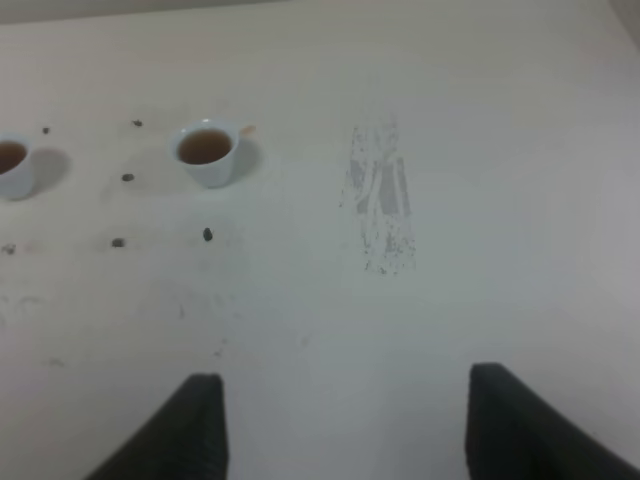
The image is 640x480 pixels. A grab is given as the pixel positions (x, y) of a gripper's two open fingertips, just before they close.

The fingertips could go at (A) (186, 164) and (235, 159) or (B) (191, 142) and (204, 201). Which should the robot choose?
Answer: B

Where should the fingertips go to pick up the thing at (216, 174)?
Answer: [[163, 179], [257, 154]]

